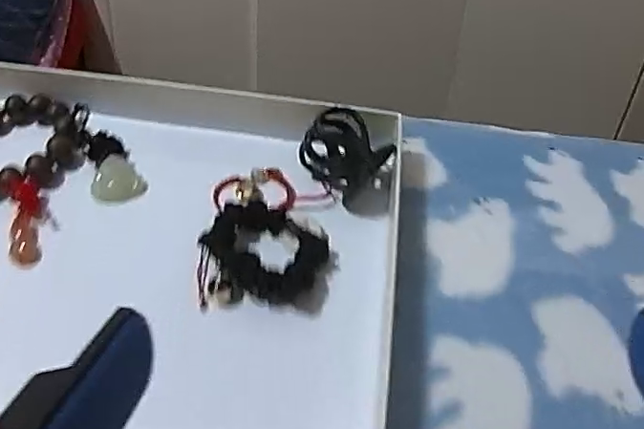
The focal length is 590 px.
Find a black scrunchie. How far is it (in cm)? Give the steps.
Position in the image: (240, 269)
Edge pixels: (211, 226), (313, 289)
Span in pixels = sqrt((313 - 211)^2 + (289 - 226)^2) = 120 px
Physical span: about 6.2 cm
Distance from the camera = focal length * physical span / span in pixels = 590 * 6.2 / 120 = 30.5 cm
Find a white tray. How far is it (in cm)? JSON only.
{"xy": [267, 403], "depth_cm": 24.6}
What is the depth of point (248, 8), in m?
1.09
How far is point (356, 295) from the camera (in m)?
0.30
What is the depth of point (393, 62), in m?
1.17
